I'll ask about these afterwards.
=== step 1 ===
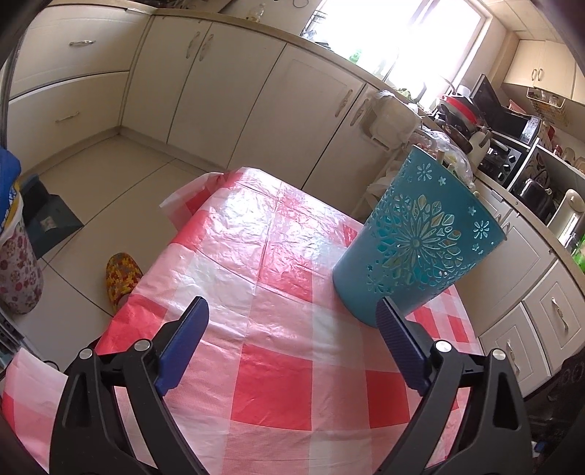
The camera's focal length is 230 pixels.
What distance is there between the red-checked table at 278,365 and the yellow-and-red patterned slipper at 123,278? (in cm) 48.4
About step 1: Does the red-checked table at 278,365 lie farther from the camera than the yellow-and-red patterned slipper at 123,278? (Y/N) N
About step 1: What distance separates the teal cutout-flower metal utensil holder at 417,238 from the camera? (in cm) 15.3
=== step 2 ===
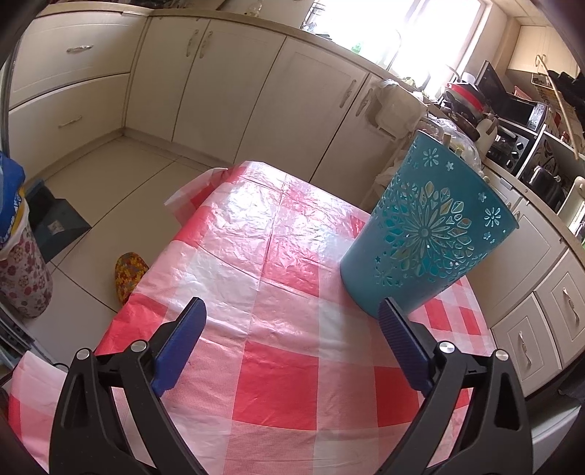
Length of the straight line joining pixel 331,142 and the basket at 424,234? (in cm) 87.3
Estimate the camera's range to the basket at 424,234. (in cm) 14.4
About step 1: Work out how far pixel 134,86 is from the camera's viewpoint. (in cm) 75.2
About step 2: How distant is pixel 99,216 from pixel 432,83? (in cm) 196.3
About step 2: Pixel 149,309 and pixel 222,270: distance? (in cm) 6.5
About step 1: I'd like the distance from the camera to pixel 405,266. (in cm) 16.4
